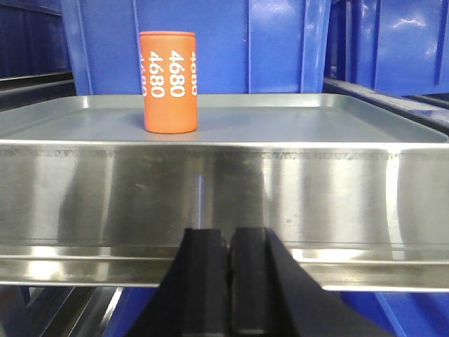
How long is the orange capacitor seen at (169, 80) at its longest point (mm)? 80
What would you say the width of the orange capacitor seen at (169, 80) is (mm)? 44
I need to know which is nearer the camera, the shallow steel bench seen at (280, 190) or the orange capacitor seen at (169, 80). shallow steel bench
